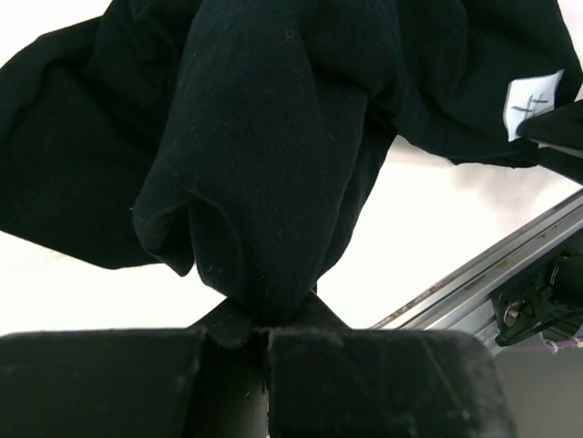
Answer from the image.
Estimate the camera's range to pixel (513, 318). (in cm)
40.7 cm

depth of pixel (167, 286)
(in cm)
26.6 cm

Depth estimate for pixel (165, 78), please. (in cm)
21.0 cm

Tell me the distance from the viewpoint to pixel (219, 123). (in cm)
10.6 cm

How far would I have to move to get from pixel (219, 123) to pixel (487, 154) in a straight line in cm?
26.8 cm

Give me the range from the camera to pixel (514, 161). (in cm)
33.5 cm

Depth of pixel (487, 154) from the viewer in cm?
29.7 cm

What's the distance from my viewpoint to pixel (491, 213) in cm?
37.3 cm

